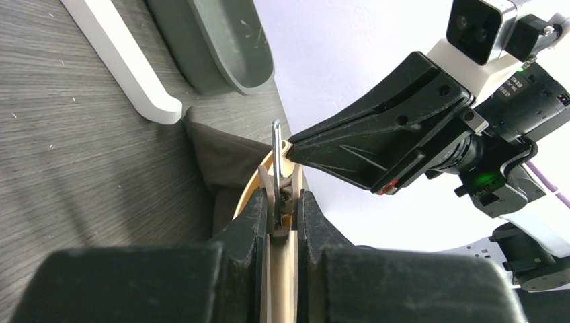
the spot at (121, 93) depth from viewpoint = 25.2 centimeters
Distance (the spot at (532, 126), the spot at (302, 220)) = 25.3 centimeters
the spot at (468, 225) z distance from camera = 79.0 centimeters
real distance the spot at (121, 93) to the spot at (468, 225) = 87.2 centimeters
